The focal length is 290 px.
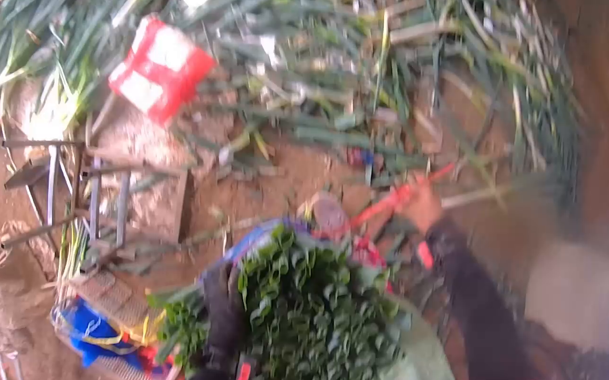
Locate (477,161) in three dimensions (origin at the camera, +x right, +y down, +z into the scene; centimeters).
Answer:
(75.1, -11.9, 110.8)

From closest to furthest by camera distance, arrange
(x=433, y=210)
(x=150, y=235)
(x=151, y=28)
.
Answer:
(x=433, y=210)
(x=151, y=28)
(x=150, y=235)

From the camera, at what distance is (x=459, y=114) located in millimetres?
1062

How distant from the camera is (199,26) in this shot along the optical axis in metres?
0.907

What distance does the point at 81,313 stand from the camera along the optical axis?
87.0 cm

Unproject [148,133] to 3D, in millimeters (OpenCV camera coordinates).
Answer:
(-614, -220, 1018)

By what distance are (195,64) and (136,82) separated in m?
0.193

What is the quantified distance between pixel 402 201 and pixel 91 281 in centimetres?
122.2

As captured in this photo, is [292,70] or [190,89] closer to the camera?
[190,89]

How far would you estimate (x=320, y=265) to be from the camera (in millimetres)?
469

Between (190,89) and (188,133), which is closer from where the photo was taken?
(190,89)

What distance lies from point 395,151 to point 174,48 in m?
0.866

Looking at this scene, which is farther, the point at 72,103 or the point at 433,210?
the point at 72,103

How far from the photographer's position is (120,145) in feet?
3.288

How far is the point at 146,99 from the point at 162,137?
0.290 m

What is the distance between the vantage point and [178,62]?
0.742m

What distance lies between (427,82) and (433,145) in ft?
0.842

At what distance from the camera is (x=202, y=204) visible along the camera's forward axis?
3.482ft

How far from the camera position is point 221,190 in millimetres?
1072

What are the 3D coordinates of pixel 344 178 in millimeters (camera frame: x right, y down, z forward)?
(147, -43, 1072)

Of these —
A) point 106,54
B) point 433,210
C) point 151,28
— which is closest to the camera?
point 433,210

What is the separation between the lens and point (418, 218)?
0.522 meters

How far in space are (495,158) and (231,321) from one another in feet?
4.062
